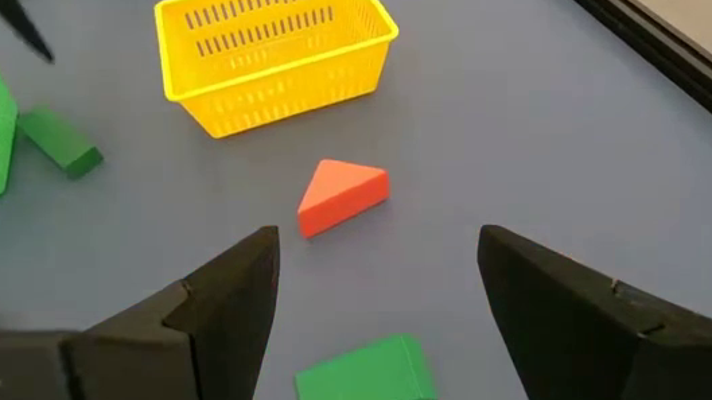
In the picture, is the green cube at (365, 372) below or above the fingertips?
Below.
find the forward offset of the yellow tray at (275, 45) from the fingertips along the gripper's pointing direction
278 mm.
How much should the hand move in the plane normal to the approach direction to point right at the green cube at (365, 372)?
3 mm right / 104 mm down.
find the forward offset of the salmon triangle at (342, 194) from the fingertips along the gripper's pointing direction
130 mm.
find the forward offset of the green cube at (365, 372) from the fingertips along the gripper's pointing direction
61 mm.
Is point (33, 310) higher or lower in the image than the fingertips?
Lower.
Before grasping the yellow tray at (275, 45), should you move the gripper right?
No
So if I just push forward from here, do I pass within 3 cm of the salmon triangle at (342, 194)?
No
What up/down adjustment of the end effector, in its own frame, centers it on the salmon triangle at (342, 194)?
44 mm down.
